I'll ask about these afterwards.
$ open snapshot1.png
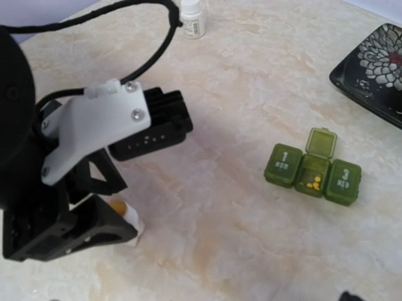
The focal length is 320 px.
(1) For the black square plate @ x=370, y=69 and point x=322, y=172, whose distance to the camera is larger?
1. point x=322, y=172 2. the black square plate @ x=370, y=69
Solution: 2
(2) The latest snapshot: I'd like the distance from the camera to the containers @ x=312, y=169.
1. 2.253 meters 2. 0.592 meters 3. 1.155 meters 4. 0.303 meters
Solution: 4
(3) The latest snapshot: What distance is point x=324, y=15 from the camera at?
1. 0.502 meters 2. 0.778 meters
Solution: 1
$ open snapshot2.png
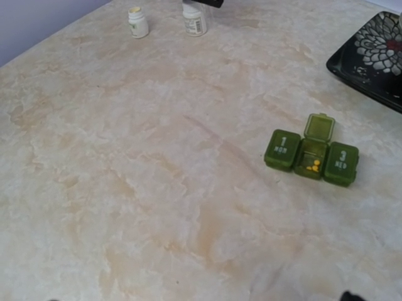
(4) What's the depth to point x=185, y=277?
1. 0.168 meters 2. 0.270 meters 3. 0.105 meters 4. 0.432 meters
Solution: 2
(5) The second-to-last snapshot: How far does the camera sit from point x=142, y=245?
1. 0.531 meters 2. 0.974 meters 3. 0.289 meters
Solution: 3
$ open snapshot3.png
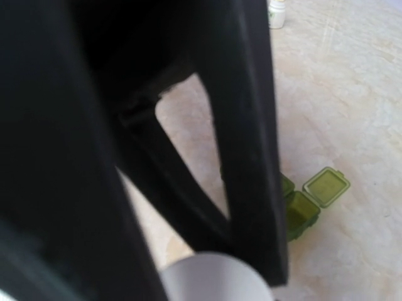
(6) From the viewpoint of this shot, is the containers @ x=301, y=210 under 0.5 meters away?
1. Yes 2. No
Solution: 1
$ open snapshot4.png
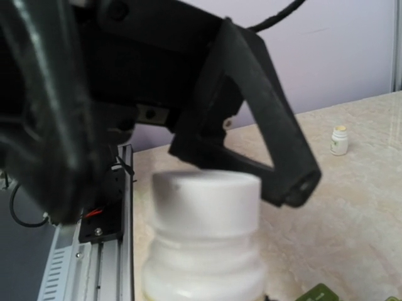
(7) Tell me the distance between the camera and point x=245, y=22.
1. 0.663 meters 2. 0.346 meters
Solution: 1
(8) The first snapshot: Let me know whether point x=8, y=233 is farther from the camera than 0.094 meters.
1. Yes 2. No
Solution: 1
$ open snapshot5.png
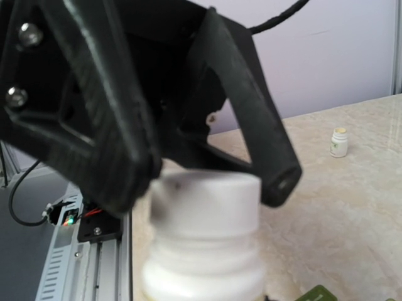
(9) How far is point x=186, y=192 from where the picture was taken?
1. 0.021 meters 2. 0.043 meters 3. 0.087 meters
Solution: 3
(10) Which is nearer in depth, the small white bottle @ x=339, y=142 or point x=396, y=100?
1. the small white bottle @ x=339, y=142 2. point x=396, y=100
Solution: 1
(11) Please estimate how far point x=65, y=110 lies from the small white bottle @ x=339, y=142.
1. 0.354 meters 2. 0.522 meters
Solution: 2
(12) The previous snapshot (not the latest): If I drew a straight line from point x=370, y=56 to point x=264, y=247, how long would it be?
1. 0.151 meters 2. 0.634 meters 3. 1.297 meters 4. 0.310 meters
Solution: 2
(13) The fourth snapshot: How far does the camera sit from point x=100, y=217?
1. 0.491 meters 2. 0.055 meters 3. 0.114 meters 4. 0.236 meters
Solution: 1
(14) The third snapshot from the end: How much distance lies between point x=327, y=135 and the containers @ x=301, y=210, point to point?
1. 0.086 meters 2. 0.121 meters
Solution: 2
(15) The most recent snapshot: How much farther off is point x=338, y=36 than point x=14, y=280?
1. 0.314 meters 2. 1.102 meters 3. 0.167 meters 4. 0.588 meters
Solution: 1
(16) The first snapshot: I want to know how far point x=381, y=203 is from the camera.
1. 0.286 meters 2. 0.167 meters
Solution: 1
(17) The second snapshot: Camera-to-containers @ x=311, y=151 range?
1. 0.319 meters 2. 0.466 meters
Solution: 1
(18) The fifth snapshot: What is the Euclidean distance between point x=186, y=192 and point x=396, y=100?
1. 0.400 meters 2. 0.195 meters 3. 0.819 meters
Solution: 3
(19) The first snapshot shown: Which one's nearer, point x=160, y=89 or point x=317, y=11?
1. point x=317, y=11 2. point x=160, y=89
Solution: 2
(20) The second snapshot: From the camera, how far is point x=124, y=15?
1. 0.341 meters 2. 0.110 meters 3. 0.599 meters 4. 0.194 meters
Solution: 3
